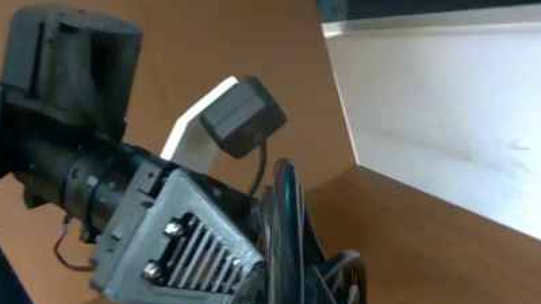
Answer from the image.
1. So is the point at 457,284 further from the camera than 50 cm, would you say?
Yes.
2. So is the point at 369,122 further from the camera than 260 cm, would you say?
No.
3. So is the point at 165,122 further from the camera than 200 cm, would you say?
No.
